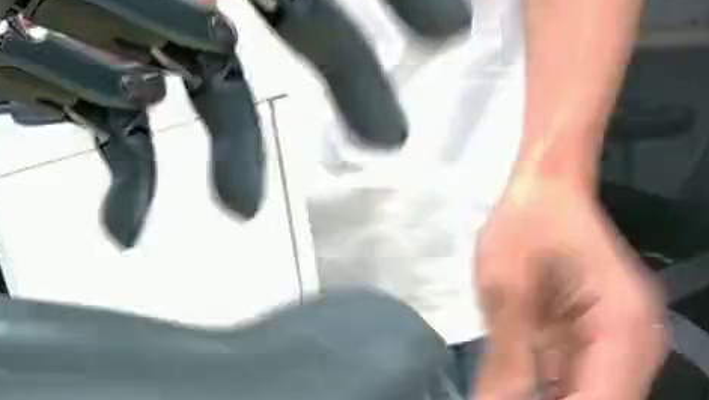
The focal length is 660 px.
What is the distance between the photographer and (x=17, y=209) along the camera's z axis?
281 millimetres

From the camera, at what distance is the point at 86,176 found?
12.21 inches

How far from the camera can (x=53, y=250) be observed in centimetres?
29.7

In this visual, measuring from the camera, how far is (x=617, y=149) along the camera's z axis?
914 millimetres

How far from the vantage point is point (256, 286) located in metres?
0.399

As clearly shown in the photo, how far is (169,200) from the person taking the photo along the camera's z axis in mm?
345

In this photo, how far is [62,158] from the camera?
299 millimetres

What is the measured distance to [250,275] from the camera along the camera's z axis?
1.292 ft

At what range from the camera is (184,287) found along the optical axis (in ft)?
1.171
